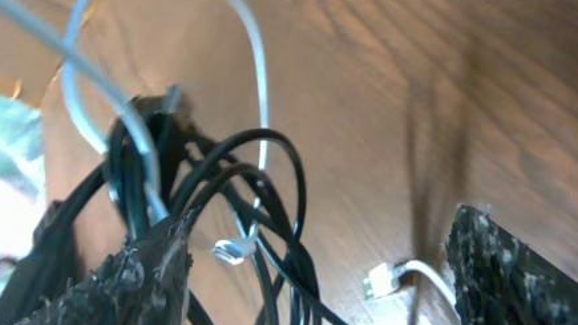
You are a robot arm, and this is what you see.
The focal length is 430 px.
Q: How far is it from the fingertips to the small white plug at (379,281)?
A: Something like 0.163m.
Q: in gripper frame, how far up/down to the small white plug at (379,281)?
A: Move the gripper 0.120m down.
